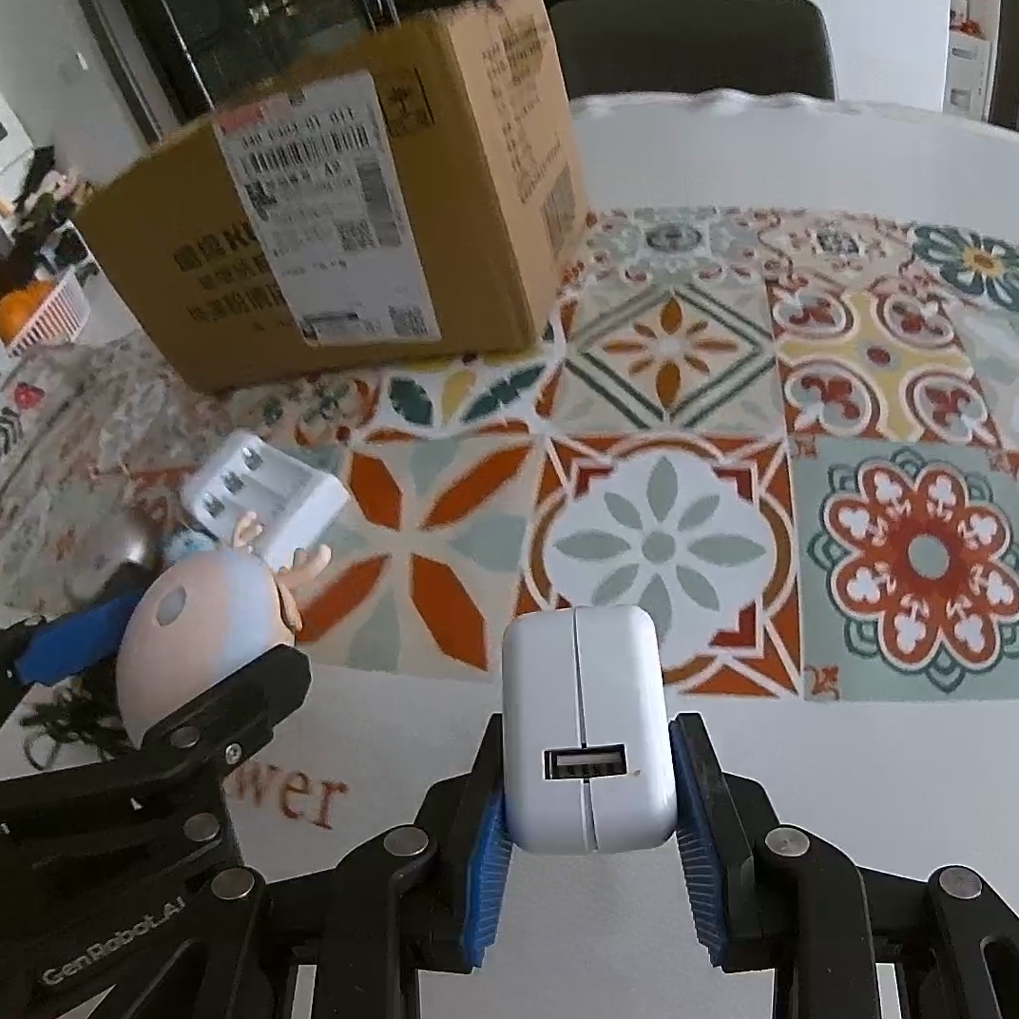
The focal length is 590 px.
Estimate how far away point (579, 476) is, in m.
0.21
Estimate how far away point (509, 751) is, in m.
0.09
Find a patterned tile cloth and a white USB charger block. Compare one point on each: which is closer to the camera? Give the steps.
Patterned tile cloth: at (919, 536), depth ≈ 17.6 cm
White USB charger block: at (586, 726), depth ≈ 9.5 cm
Depths: 9.5 < 17.6
Closer: white USB charger block
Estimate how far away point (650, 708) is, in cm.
9.5
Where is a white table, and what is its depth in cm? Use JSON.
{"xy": [1014, 831], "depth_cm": 12.7}
